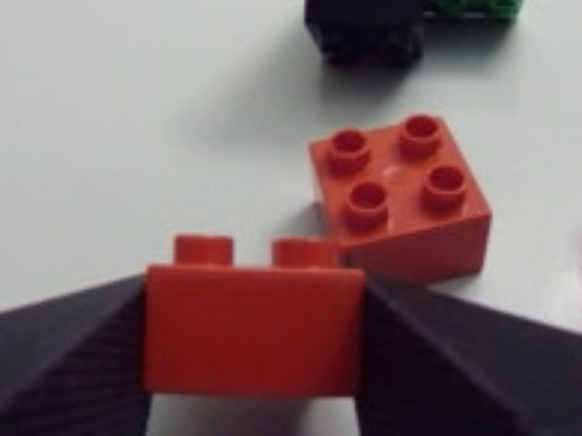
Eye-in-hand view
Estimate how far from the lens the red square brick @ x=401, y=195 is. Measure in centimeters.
13.5 cm

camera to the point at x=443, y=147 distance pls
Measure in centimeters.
14.2 cm

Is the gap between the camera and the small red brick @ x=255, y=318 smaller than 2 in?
no

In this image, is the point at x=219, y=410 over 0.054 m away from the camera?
yes

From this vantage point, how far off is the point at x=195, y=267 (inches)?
3.8 in

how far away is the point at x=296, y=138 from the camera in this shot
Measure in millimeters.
178 mm

